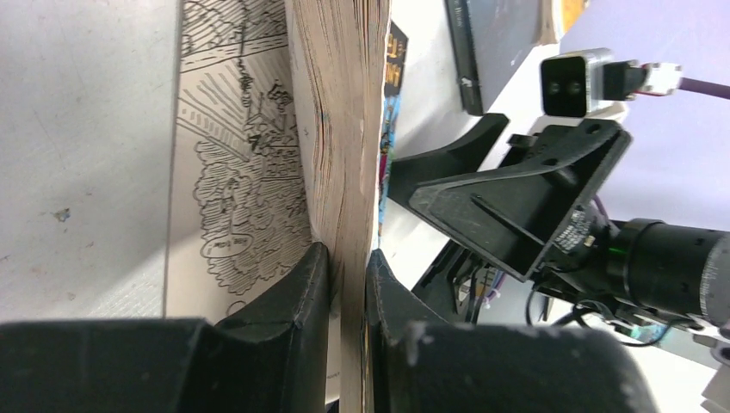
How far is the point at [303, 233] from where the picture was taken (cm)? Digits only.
22.4
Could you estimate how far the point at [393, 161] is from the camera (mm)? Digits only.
255
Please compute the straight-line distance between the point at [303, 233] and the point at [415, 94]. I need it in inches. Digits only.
5.3
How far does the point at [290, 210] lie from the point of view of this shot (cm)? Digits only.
21.0
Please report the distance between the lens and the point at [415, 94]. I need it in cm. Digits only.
27.5
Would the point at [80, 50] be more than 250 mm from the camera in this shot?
No
